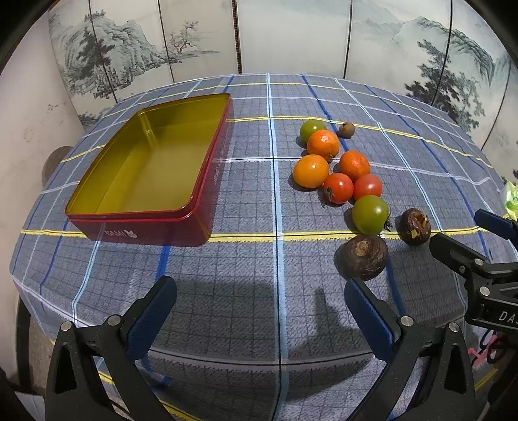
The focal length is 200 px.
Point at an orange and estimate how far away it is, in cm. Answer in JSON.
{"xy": [310, 173], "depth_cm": 18.6}
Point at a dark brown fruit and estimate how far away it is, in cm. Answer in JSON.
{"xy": [414, 230], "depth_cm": 15.1}
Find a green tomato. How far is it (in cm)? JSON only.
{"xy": [369, 209], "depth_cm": 15.1}
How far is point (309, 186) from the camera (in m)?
0.194
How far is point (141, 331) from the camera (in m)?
0.061
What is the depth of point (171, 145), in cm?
27.2
